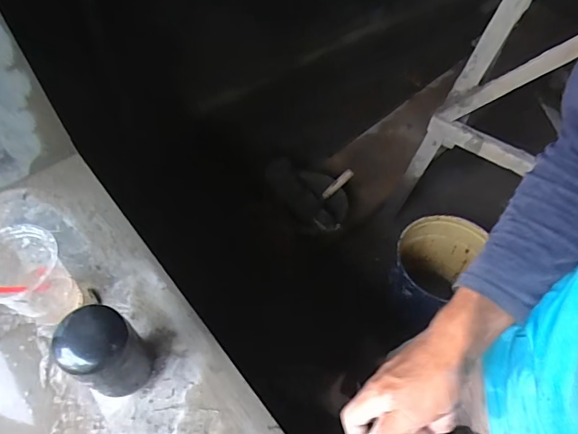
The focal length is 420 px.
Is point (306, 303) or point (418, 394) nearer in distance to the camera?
point (418, 394)

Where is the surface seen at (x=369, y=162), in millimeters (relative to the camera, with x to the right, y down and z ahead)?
(336, -226, 1767)

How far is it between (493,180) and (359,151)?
53.9 centimetres

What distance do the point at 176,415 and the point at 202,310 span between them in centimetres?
97.9

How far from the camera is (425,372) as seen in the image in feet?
1.210

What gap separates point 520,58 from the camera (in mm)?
2100

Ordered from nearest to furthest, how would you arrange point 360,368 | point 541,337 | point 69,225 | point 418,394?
point 418,394 → point 541,337 → point 69,225 → point 360,368

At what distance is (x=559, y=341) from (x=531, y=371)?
6.4cm

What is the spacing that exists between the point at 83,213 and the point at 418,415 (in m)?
0.508

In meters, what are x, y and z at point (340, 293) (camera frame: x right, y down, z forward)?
(0.186, 0.274, 1.517)

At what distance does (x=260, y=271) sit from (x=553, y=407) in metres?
1.176

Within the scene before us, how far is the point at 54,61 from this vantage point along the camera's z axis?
129.7cm

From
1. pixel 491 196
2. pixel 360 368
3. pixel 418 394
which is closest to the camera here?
pixel 418 394

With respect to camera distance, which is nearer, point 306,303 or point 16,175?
point 16,175

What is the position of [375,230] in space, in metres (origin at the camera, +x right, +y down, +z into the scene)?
(0.313, 0.049, 1.528)

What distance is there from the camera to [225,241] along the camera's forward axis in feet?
4.797

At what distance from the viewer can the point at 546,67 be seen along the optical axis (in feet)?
3.420

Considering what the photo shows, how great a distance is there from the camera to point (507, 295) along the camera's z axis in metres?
0.385

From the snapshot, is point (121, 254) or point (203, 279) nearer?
point (121, 254)

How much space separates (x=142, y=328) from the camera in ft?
1.701

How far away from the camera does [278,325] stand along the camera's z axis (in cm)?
146.2

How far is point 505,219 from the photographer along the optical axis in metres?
0.410

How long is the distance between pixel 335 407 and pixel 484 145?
855mm
